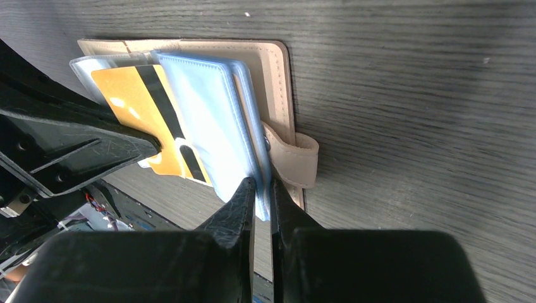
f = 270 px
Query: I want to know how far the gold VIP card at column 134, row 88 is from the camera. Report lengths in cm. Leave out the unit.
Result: 15.4
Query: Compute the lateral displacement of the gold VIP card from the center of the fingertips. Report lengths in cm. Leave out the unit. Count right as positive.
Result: -7.4
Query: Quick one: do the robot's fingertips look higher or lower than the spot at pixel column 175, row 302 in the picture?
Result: higher
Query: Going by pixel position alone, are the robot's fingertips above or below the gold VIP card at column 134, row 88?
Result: below
